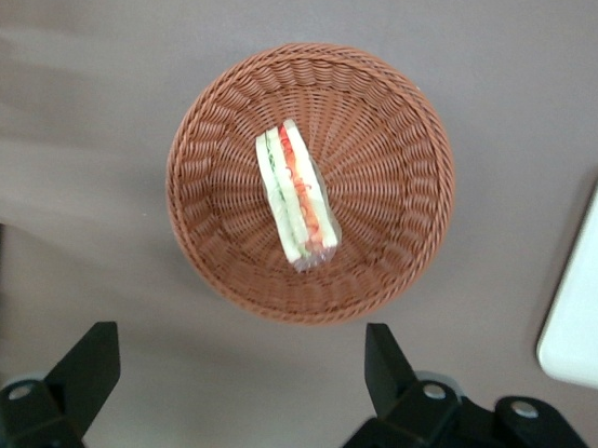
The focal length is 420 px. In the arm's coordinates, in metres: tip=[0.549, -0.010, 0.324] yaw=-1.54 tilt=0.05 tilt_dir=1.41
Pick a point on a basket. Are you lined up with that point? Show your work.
Basket: at (393, 124)
Going straight down, the gripper lands at: (274, 212)
Error right in the picture ≈ 0.124 m
Error up in the picture ≈ 0.080 m
Picture right, in the arm's axes = (cos(yaw), sin(yaw)) = (cos(-1.54), sin(-1.54)) = (0.031, -1.000)
Picture up, in the arm's axes = (-sin(yaw), cos(yaw)) = (1.000, 0.031)
Move = error right × picture right + error up × picture up = 0.124 × (0.031, -1.000) + 0.080 × (1.000, 0.031) = (0.084, -0.122) m
Goal = tip + move = (0.549, -0.010) + (0.084, -0.122) = (0.633, -0.132) m
Distance to move = √(0.084² + (-0.122)²) = 0.148 m
Lined up (within 0.02 m)? 0.148 ≥ 0.02, so no
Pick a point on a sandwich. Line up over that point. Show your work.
Sandwich: at (295, 194)
Going straight down, the gripper lands at: (274, 212)
Error right in the picture ≈ 0.020 m
Error up in the picture ≈ 0.016 m
Picture right, in the arm's axes = (cos(yaw), sin(yaw)) = (cos(-1.54), sin(-1.54)) = (0.031, -1.000)
Picture up, in the arm's axes = (-sin(yaw), cos(yaw)) = (1.000, 0.031)
Move = error right × picture right + error up × picture up = 0.020 × (0.031, -1.000) + 0.016 × (1.000, 0.031) = (0.017, -0.020) m
Goal = tip + move = (0.549, -0.010) + (0.017, -0.020) = (0.566, -0.030) m
Distance to move = √(0.017² + (-0.020)²) = 0.026 m
Lined up before moving (within 0.02 m)? 0.026 ≥ 0.02, so no
